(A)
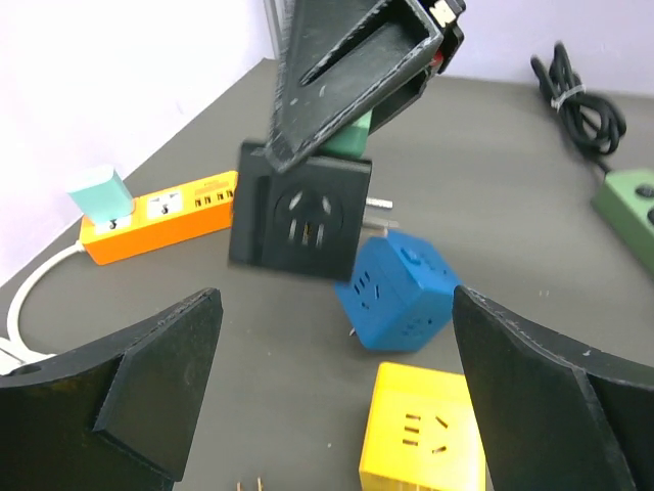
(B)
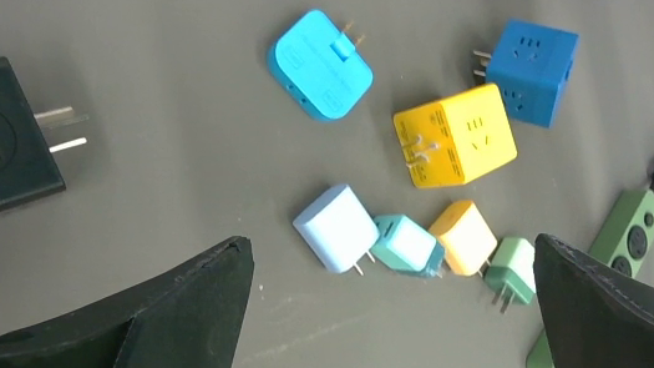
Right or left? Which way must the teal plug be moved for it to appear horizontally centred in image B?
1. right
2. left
2

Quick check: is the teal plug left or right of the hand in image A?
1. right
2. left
2

